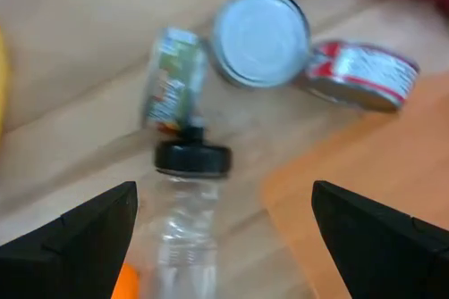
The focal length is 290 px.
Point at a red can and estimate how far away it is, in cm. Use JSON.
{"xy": [362, 70], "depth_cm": 21.7}
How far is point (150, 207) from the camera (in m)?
0.29
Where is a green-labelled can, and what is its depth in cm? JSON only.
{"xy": [176, 76], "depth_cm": 19.8}
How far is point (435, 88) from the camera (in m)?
0.30
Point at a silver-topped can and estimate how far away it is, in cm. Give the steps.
Position in the image: (259, 36)
Edge pixels: (210, 37), (309, 37)
Size in pixels = 309 - 210 = 99 px
Actual size ≈ 8.6 cm
Depth = focal length × actual size / size in pixels = 290 × 8.6 / 99 = 25.2 cm
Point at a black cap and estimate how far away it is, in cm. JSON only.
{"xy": [193, 160], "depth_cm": 22.4}
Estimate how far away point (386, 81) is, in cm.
21.4
